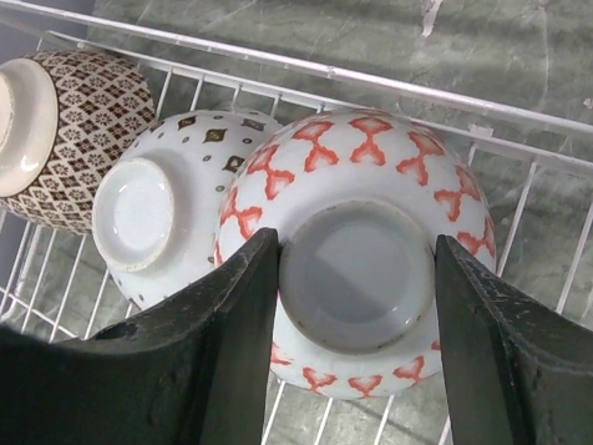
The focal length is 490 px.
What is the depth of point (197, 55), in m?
0.334
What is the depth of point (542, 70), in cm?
24.5
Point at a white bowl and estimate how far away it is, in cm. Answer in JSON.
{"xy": [358, 187], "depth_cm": 15.5}
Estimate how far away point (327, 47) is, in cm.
29.6
